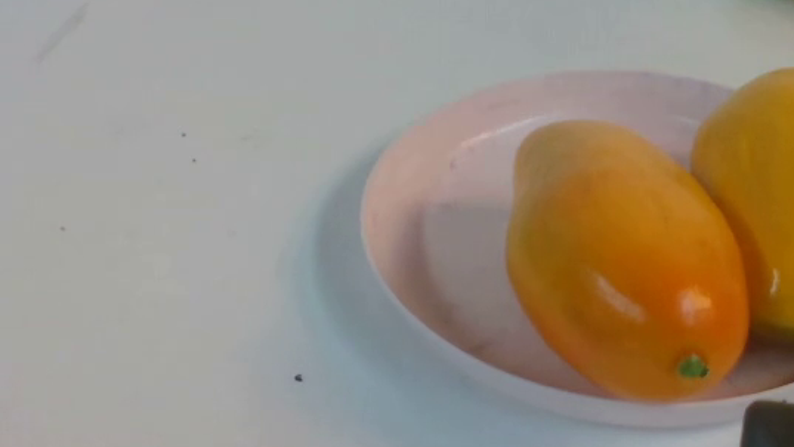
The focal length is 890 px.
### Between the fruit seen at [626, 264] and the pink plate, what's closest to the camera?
The fruit

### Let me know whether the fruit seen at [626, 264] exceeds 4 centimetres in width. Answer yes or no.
Yes

